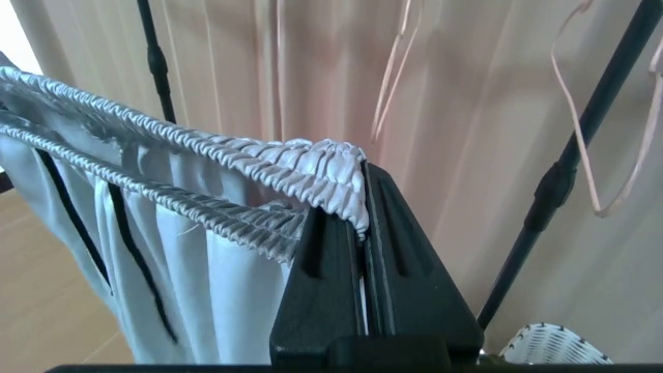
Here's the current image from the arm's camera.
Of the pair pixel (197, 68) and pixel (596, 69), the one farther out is pixel (197, 68).
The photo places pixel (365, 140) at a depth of 787 mm.
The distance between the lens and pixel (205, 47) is 804 mm.
